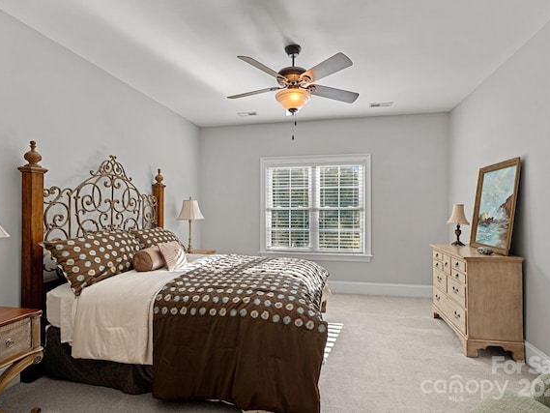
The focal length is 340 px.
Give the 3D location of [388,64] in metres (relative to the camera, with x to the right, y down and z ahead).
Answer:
(1.13, -1.42, 3.38)

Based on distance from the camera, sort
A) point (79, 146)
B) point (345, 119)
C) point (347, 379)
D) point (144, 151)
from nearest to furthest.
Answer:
point (347, 379), point (79, 146), point (144, 151), point (345, 119)

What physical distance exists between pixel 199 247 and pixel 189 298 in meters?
3.63

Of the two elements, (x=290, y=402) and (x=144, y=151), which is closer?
(x=290, y=402)

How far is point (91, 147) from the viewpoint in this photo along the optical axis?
134 inches

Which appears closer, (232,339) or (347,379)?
(232,339)

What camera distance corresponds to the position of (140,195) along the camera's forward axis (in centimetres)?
414

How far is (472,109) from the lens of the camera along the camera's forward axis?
162 inches

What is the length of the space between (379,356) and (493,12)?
2.91 meters

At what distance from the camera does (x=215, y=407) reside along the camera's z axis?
7.37 feet

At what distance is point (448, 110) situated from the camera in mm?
4896

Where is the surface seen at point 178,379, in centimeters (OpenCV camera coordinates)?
(-63, 112, 222)

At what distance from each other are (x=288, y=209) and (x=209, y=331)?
3.53 meters

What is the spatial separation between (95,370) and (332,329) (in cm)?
228

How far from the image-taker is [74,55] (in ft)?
10.5

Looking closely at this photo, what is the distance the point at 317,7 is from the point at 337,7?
0.15 metres

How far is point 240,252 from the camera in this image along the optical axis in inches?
227

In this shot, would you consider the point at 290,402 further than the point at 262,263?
No

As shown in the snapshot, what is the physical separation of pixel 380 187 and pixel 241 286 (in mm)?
3419

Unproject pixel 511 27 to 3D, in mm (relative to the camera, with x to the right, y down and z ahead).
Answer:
(1897, -1433, 2684)

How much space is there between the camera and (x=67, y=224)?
3.09 meters

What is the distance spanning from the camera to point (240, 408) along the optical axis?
213 cm

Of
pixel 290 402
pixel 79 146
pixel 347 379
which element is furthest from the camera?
pixel 79 146
